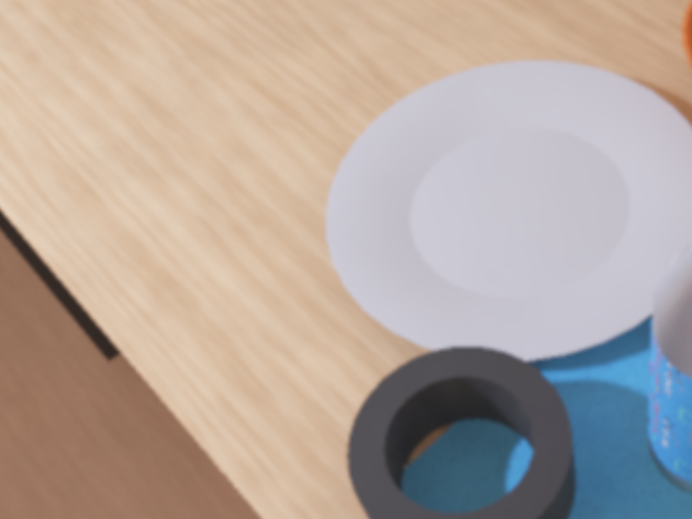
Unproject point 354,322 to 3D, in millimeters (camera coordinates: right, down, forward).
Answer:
(6, 39, 611)

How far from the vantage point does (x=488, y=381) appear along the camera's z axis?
0.51 metres

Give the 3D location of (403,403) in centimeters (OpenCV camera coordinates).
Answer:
(3.0, 7.5, 51.2)

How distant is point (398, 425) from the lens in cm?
51.8

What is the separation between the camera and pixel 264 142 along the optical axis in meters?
0.73

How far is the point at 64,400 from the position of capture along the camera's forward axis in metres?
1.58

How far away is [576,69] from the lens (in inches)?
26.67

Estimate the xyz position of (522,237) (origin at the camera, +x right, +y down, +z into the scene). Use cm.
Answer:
(11.1, -1.4, 61.5)

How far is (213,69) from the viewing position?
789mm

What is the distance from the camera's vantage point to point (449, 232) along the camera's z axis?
2.070ft

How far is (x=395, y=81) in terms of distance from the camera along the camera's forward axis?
0.74 meters

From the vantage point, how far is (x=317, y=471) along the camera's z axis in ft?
1.82
